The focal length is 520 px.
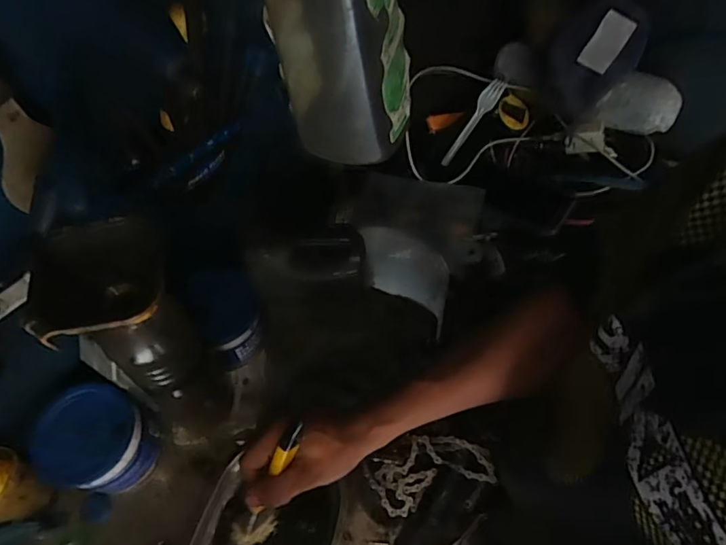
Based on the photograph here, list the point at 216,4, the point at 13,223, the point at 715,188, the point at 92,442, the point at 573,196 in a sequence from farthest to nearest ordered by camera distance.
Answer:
the point at 573,196, the point at 92,442, the point at 13,223, the point at 216,4, the point at 715,188

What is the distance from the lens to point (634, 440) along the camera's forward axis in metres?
0.278

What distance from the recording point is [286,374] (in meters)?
0.666

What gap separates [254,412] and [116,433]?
15.2 centimetres

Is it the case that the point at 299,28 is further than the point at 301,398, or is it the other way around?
the point at 301,398

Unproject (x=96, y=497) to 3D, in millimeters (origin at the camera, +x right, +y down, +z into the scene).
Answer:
(-301, 254, 584)

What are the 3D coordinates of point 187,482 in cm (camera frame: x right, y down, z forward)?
(-20.6, 24.7, 61.0)

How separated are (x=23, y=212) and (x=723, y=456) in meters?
0.491

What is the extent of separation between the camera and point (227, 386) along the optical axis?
25.94 inches

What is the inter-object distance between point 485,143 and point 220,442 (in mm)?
529

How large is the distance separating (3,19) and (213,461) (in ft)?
1.580

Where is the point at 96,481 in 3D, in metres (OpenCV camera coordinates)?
(-0.276, 0.216, 0.535)

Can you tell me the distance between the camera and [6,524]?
0.572 m

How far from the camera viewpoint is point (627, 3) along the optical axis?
636mm

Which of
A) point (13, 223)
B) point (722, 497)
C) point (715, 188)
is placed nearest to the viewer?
point (722, 497)

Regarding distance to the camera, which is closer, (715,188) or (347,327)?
(715,188)

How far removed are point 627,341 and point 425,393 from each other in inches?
8.17

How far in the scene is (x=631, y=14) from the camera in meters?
0.637

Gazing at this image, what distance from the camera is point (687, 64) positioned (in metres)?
0.639

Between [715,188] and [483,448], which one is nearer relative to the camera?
[715,188]

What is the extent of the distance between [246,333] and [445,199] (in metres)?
0.301

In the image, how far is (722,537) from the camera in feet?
0.741

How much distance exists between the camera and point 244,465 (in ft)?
1.576
